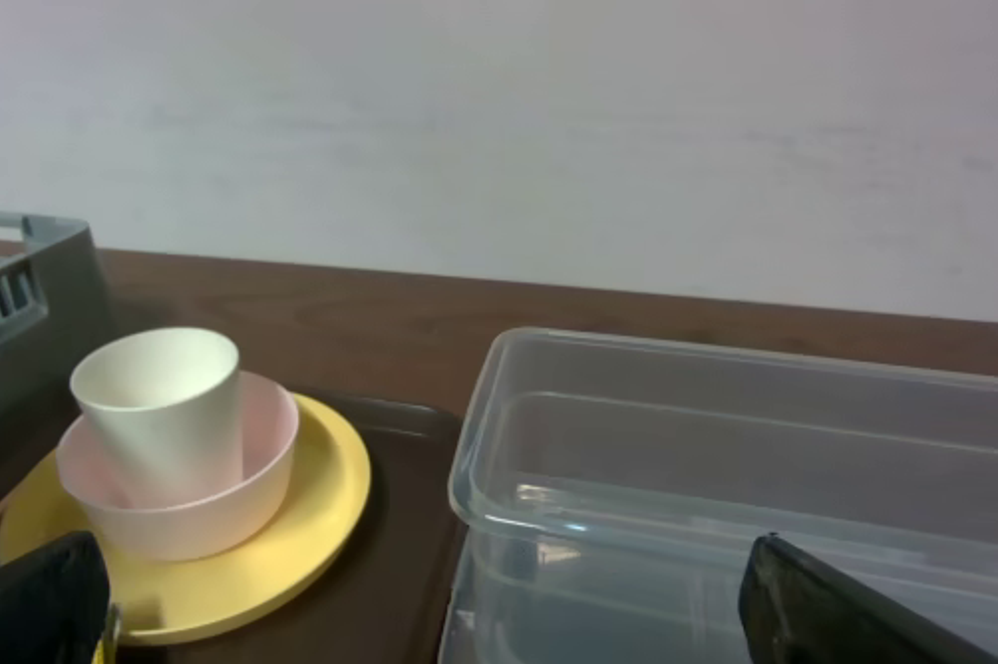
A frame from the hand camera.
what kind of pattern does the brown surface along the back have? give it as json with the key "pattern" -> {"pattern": "wood grain"}
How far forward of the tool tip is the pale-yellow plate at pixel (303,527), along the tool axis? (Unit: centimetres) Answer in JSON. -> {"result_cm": 19.1}
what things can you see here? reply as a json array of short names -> ["white cup", "pink bowl", "yellow plate", "dark brown tray", "clear container", "grey bin or basket", "brown table", "black gripper fingers"]
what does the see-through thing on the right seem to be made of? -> it seems to be made of clear plastic.
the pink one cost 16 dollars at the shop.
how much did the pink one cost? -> the pink one cost 16 dollars.
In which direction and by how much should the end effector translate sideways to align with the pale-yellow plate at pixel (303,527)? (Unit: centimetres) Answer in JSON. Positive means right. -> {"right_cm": -5.9}
